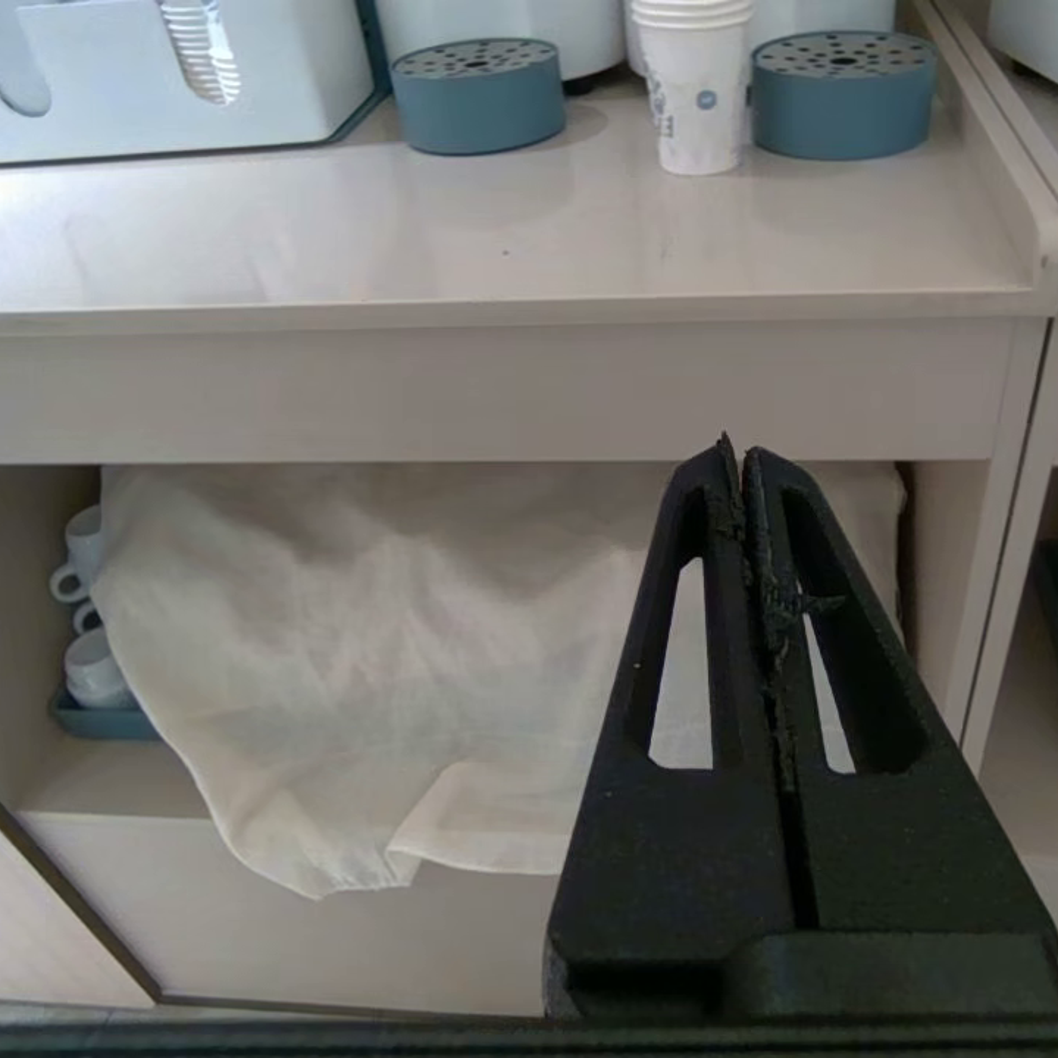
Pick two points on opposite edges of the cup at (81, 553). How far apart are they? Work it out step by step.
Physical size ≈ 10.1 cm
Edge pixels: (66, 602), (96, 505)
Size in pixels = sqrt((96 - 66)^2 + (602 - 505)^2) = 102 px
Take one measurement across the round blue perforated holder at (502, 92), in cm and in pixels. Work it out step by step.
Physical size ≈ 11.1 cm
Edge pixels: (400, 109), (560, 83)
Size in pixels = sqrt((560 - 400)^2 + (109 - 83)^2) = 162 px
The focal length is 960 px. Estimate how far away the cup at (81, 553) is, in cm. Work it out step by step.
Distance = focal length * physical size / size in pixels = 960 * 10.1 / 102 = 95.1 cm
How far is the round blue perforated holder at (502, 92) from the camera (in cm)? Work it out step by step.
Distance = focal length * physical size / size in pixels = 960 * 11.1 / 162 = 65.8 cm
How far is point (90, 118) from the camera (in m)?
0.683
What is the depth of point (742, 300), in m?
0.467
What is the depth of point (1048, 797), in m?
0.797
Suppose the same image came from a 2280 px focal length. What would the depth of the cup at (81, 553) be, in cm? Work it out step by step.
Distance = focal length * physical size / size in pixels = 2280 * 10.1 / 102 = 225.8 cm
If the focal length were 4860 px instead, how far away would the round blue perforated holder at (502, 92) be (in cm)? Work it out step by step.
Distance = focal length * physical size / size in pixels = 4860 * 11.1 / 162 = 333.0 cm
